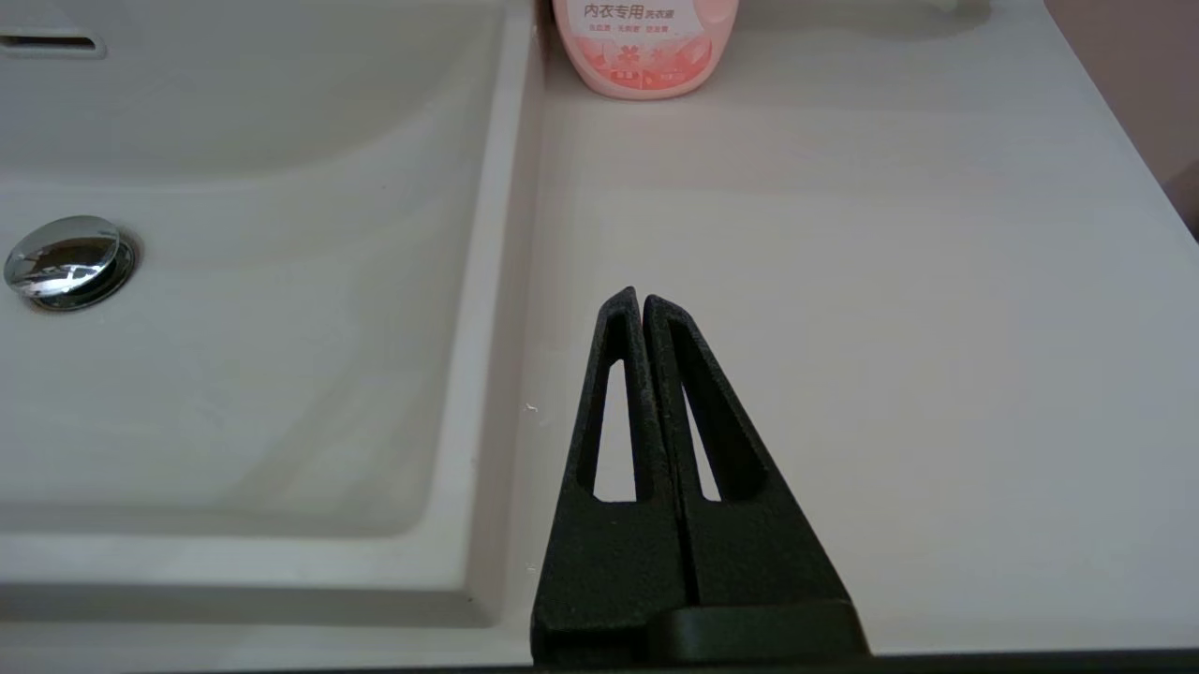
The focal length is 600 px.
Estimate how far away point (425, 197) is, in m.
0.365
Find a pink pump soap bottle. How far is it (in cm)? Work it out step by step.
Location: (646, 47)
Edge pixels: (566, 50), (723, 50)
Size in pixels = 723 - 566 = 157 px
True size ~ 9.5 cm
Distance from the camera = focal length * true size / size in pixels = 600 * 9.5 / 157 = 36.3 cm
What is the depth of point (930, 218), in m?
0.338
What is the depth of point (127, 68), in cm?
38.2
